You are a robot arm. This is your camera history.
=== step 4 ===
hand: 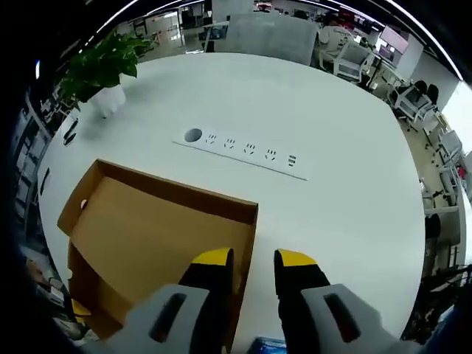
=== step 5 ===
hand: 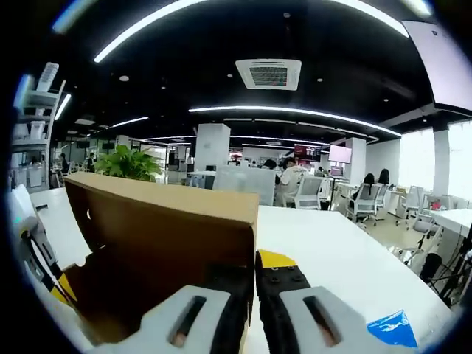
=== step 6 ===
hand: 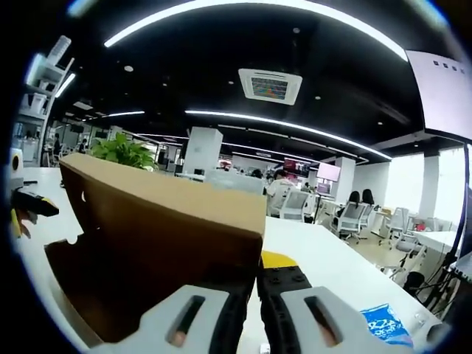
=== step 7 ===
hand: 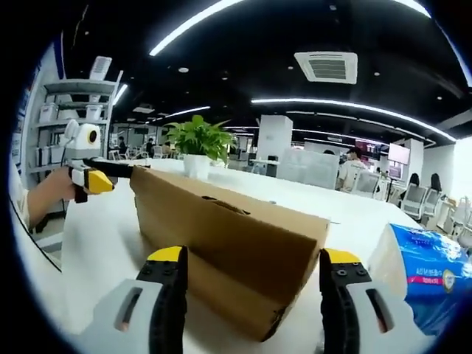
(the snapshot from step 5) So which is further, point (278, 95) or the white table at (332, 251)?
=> point (278, 95)
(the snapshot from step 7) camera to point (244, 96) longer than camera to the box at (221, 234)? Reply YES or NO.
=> YES.
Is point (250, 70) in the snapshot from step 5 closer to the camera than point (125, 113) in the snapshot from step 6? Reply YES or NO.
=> YES.
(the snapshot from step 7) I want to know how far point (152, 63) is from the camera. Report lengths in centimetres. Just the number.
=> 201.3
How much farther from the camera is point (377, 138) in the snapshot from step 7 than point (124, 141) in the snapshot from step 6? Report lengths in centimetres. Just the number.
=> 376.8
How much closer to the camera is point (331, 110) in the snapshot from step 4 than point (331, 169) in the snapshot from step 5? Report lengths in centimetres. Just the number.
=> 274.1
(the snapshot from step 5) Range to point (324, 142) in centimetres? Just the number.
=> 459.7
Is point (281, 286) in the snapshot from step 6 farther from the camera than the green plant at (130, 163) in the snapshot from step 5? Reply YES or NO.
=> NO.
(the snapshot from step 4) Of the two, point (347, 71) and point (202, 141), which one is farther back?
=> point (347, 71)
